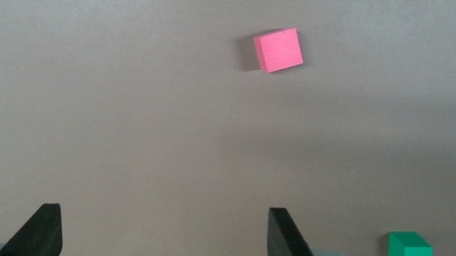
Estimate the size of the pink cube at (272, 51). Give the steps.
Actual size ≈ 6.6 cm
Edge pixels: (258, 55), (298, 45)
Size in pixels = sqrt((298 - 258)^2 + (55 - 45)^2) = 41 px
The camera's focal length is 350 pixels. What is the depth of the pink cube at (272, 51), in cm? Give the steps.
Depth = focal length * actual size / size in pixels = 350 * 6.6 / 41 = 56.3 cm
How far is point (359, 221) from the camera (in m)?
0.674
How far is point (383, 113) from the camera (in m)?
0.639
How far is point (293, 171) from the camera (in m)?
0.661
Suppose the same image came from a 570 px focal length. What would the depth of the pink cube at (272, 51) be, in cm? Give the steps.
Depth = focal length * actual size / size in pixels = 570 * 6.6 / 41 = 91.8 cm
